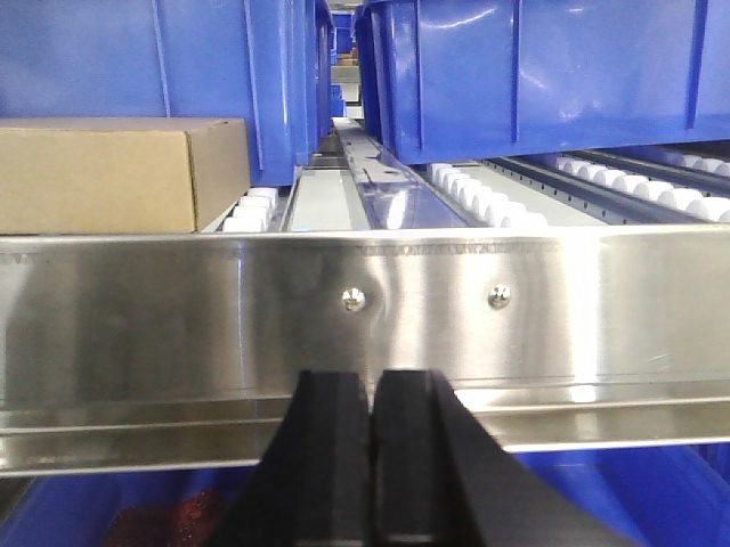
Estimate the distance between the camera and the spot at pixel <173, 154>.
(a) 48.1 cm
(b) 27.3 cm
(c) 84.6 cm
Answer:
b
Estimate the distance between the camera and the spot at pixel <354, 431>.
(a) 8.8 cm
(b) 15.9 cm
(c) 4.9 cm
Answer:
a
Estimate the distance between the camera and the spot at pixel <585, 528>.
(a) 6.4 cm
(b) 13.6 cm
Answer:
a
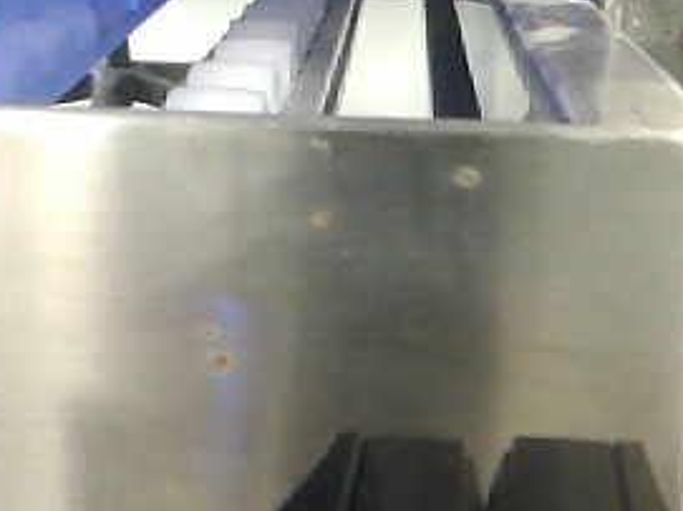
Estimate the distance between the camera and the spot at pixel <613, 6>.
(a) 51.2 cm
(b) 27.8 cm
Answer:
b
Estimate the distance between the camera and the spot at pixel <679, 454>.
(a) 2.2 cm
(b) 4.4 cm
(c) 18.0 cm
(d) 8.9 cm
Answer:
c
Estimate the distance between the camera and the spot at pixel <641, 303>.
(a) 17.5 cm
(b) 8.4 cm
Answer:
a
